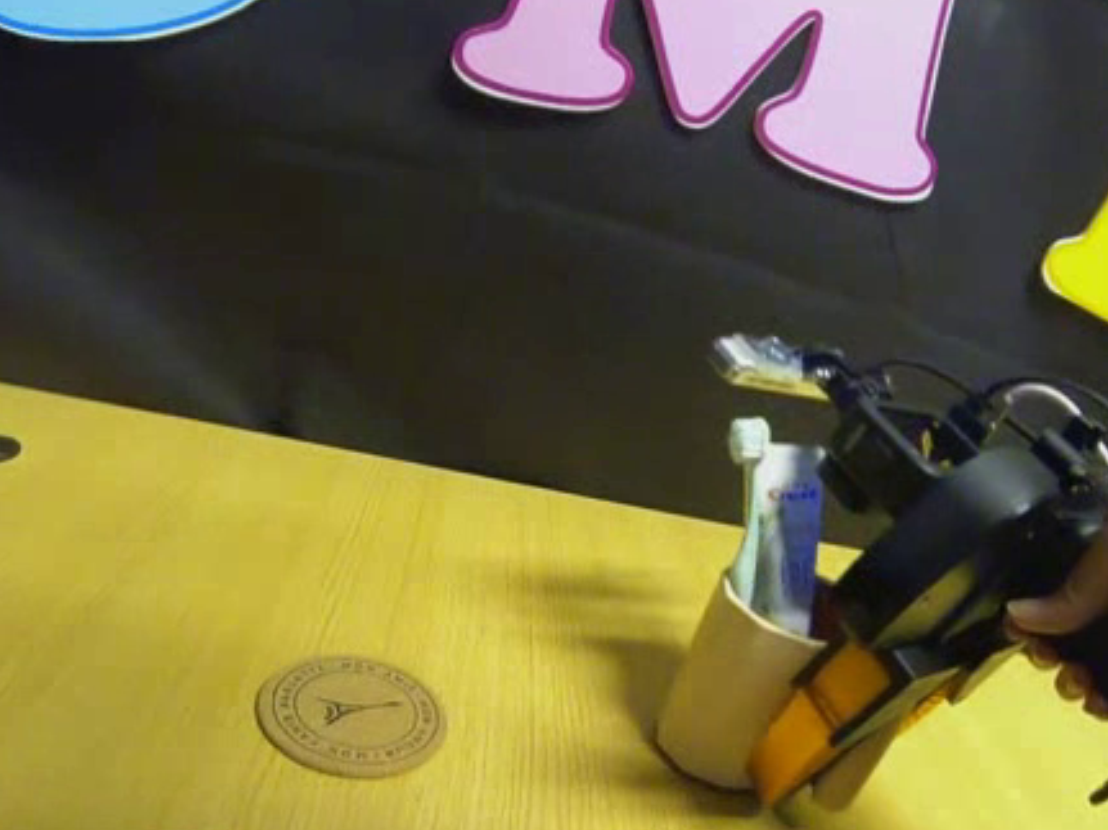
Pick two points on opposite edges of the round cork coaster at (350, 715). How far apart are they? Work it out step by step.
Physical size: about 8.7 cm
Edge pixels: (254, 706), (446, 725)
Apparent size = sqrt((446 - 254)^2 + (725 - 706)^2) = 193 px
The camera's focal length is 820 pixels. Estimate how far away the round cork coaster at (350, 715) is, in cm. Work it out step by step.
Depth = focal length * physical size / apparent size = 820 * 8.7 / 193 = 37.0 cm
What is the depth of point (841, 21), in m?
0.435
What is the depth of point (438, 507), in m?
0.598
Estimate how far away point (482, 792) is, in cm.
32.8
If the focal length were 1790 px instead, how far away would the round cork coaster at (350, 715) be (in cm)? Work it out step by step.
Depth = focal length * physical size / apparent size = 1790 * 8.7 / 193 = 80.7 cm
